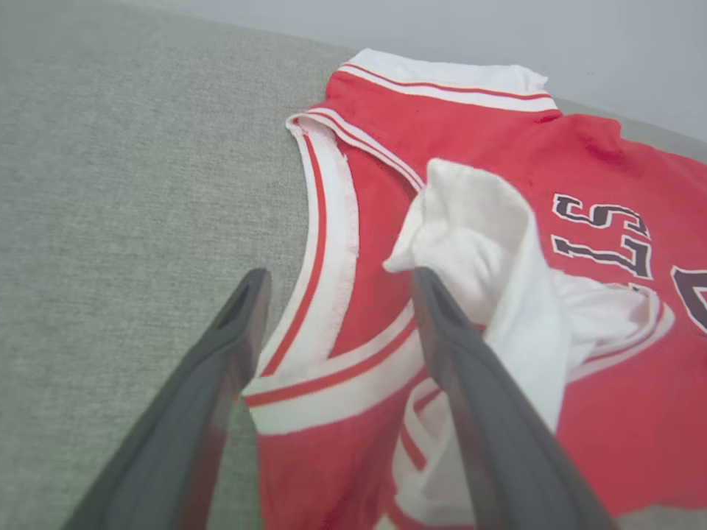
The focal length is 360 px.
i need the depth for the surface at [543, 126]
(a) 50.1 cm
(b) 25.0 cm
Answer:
b
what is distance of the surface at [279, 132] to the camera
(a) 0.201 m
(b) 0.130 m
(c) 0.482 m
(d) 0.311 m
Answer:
a
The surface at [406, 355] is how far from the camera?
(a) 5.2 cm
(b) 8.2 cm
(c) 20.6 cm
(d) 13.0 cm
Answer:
d
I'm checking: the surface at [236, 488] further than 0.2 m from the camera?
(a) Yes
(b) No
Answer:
b
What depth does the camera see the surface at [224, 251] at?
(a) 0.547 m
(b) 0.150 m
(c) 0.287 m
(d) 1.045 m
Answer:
b
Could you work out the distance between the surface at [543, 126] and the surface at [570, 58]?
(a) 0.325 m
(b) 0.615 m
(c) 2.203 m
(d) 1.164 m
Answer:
a
